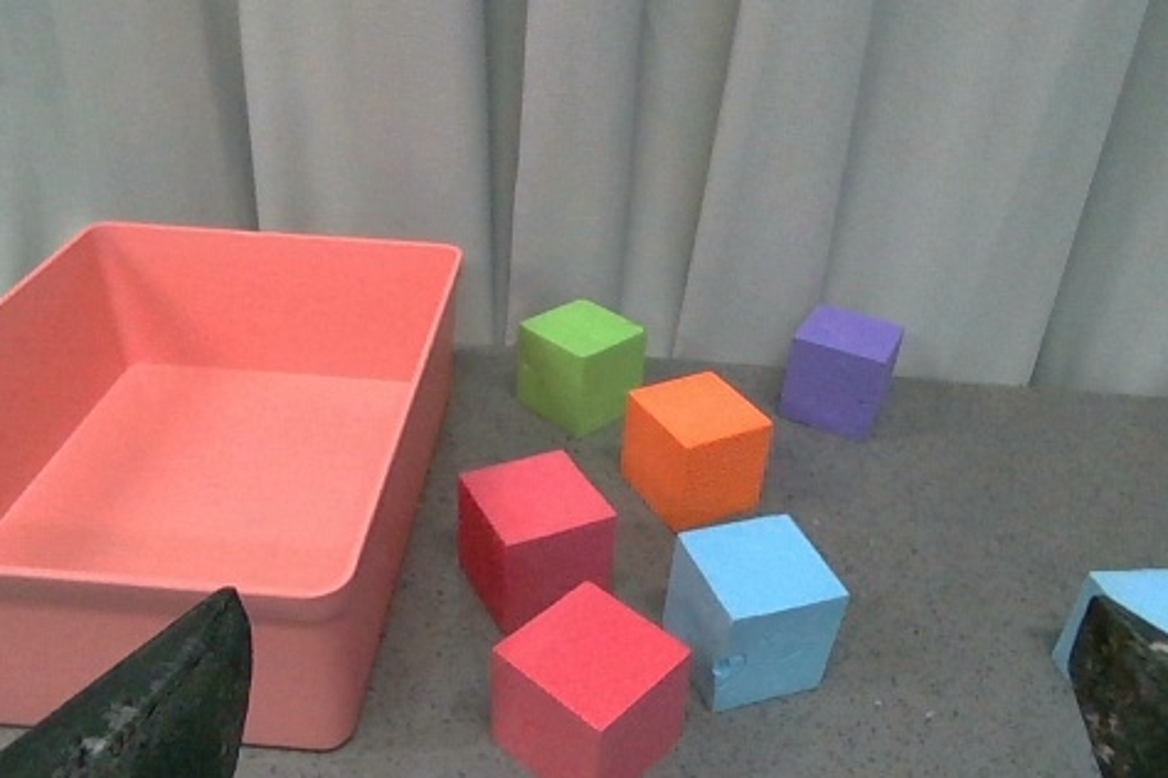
Check whether the red cube at x=590, y=678 measures more than 19cm from side to side. No
I'd like the distance from the camera to the red cube at x=590, y=678. [centimetres] Leave out the unit. 38.6
